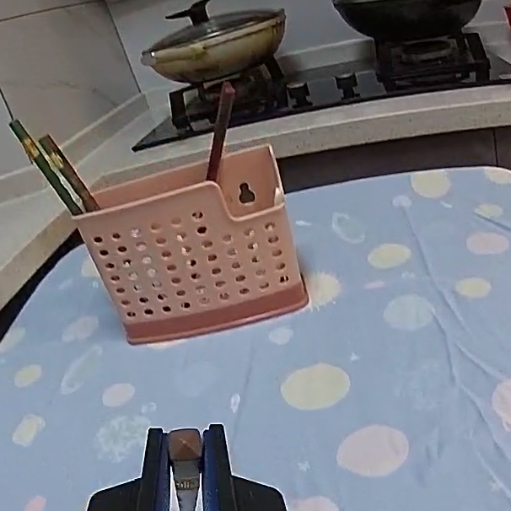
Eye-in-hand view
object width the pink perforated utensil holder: 17.9 cm.
